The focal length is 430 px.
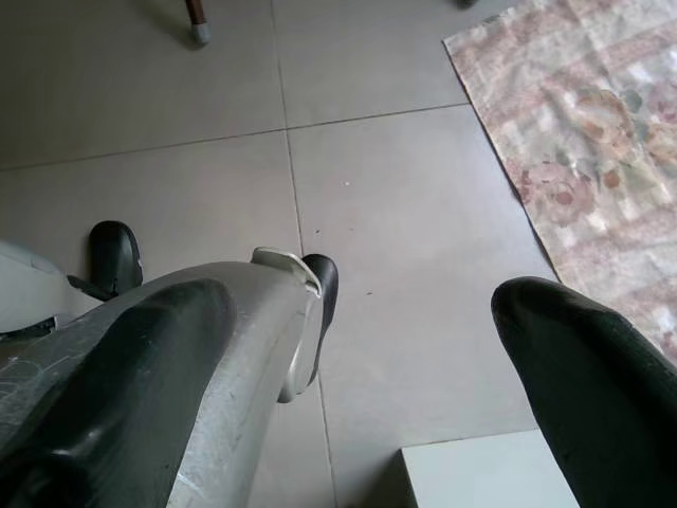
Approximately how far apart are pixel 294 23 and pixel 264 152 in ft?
0.68

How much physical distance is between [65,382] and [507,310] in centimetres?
8.5

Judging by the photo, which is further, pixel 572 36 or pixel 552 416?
pixel 572 36

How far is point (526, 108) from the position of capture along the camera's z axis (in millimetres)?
656

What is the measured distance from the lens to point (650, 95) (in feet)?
2.13

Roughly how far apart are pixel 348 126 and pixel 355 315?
0.29 m

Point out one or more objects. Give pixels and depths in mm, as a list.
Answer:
- rug [570,138]: 652 mm

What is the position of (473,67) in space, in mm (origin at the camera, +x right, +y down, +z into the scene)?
(208, -282, 659)

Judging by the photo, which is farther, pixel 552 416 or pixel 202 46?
pixel 202 46

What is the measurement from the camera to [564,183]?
2.132 feet

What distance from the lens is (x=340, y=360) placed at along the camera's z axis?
0.65 meters

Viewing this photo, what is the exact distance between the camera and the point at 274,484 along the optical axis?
0.64 m

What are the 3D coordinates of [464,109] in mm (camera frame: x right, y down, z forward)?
(194, -216, 656)

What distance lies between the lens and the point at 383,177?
653mm

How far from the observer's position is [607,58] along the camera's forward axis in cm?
65.5

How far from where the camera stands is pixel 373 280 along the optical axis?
0.65m

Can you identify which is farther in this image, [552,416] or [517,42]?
[517,42]

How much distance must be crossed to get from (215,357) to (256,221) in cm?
57.1
